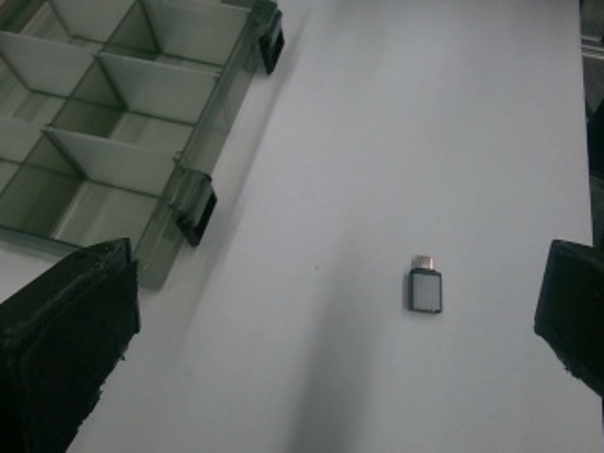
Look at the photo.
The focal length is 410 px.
Estimate the distance from the camera to the point at (270, 297). Use cm. Just the number.
Answer: 19.1
Is the point at (223, 191) out past 50 centimeters from the camera?
Answer: No.
How far apart, point to point, are the point at (270, 297) and the point at (223, 191) in cm? Just the number.
Answer: 6.2
